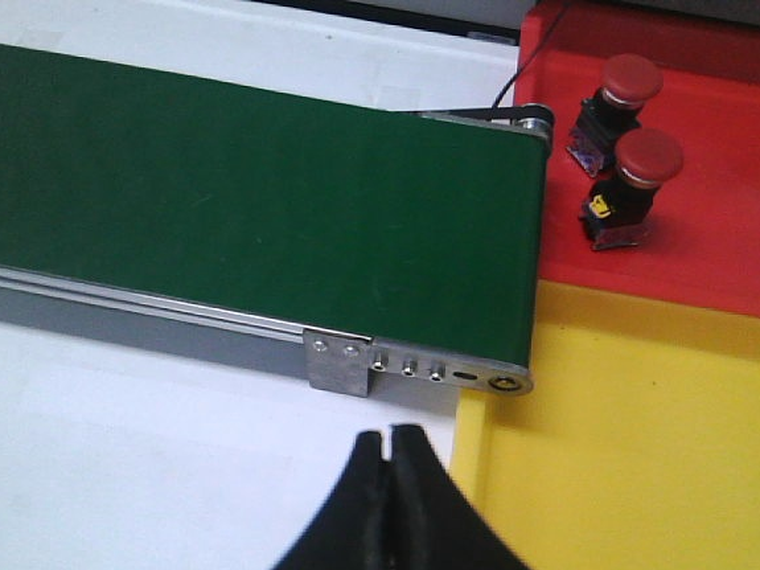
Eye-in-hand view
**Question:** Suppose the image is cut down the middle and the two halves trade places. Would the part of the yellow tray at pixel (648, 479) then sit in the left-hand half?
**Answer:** yes

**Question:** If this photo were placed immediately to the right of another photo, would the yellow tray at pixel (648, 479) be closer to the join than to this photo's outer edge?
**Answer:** no

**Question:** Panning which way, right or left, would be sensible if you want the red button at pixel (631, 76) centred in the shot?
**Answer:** right

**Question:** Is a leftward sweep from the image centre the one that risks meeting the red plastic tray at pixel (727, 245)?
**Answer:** no

